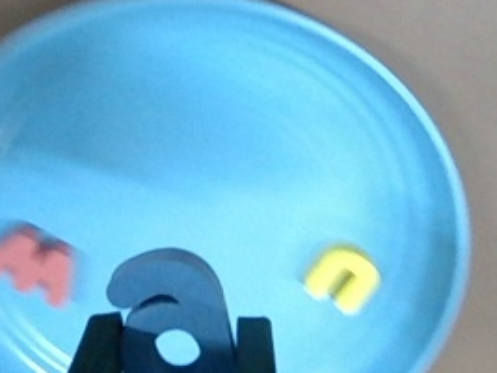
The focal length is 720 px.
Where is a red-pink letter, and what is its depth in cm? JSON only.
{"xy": [28, 263], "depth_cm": 26.8}
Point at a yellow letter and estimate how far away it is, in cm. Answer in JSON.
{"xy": [339, 278], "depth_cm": 27.4}
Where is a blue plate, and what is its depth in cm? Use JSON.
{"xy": [188, 124], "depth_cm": 25.6}
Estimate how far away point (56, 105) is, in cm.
25.0
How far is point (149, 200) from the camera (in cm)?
26.6
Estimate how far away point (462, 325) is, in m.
0.29
